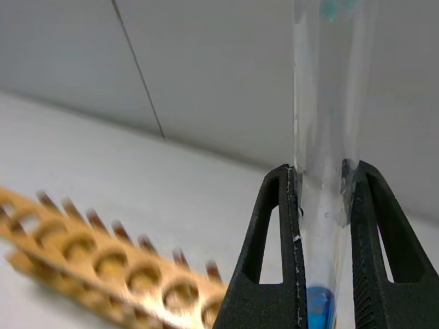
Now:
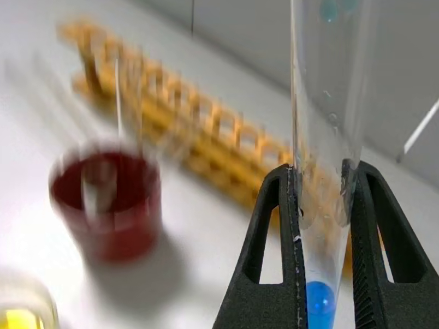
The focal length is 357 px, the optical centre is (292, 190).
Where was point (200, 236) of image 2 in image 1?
out of view
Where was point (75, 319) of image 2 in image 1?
out of view
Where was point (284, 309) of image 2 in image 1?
on the gripper
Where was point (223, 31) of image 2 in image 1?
[192, 126]
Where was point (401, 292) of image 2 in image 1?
on the gripper
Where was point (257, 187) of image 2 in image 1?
out of view
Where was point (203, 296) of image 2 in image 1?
out of view
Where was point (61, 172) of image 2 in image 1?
out of view
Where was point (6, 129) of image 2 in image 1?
out of view
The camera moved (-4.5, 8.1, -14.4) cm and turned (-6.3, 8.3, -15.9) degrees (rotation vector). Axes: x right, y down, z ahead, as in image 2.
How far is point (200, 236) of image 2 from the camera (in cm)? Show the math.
Match in image 1: out of view, so can't triangulate
Estimated depth ≈ 37.2 cm
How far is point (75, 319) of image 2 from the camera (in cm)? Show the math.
Match in image 1: out of view, so can't triangulate
Estimated depth ≈ 29.7 cm
